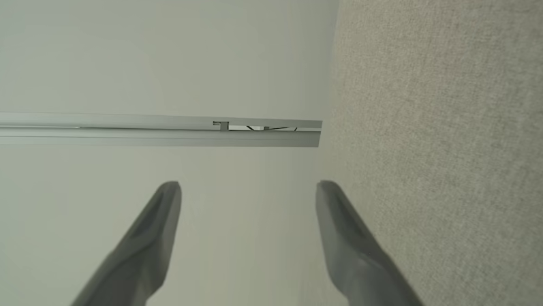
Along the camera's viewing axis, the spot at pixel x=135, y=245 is 7.8 centimeters out.
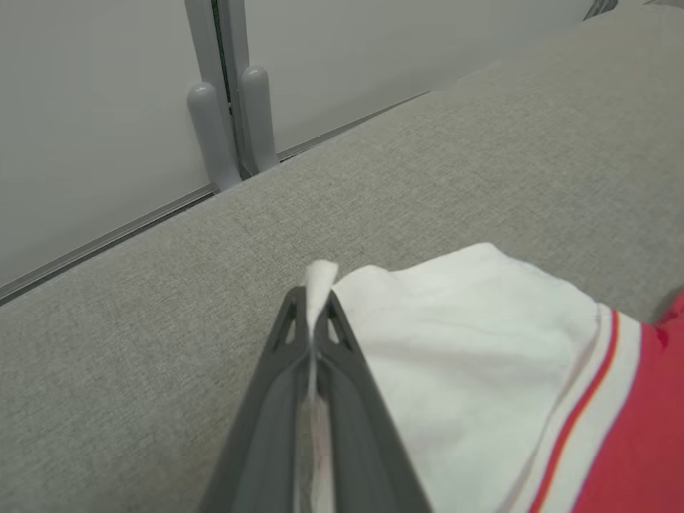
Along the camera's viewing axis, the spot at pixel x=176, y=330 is 13.9 centimeters out.
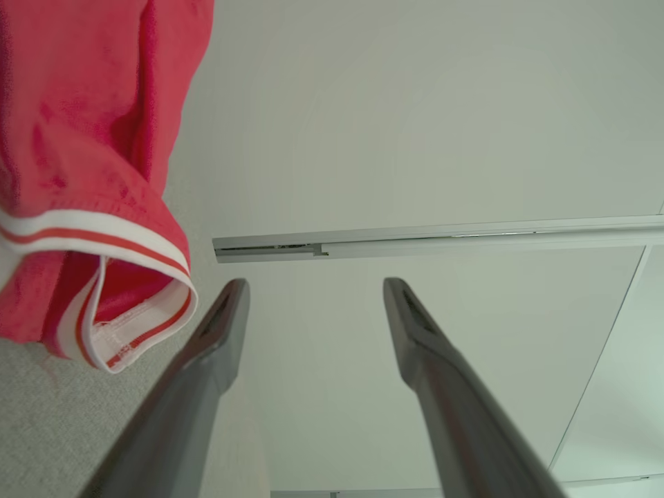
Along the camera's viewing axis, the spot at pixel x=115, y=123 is 11.7 centimeters out.
